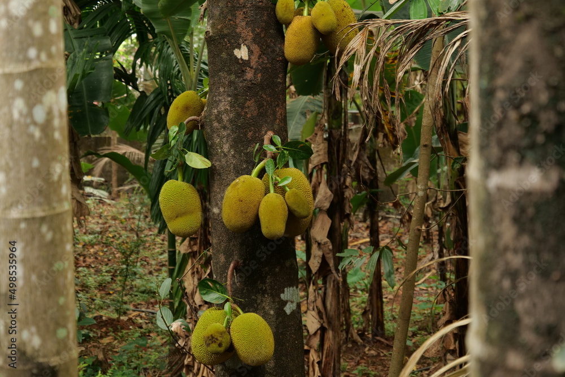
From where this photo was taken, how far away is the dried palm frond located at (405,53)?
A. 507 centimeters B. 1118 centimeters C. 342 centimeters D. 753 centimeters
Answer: C
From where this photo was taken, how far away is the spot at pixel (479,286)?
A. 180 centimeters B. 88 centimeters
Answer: A
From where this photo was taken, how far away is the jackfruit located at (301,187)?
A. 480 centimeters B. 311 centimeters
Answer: B
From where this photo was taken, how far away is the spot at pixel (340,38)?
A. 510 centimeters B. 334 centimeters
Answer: B
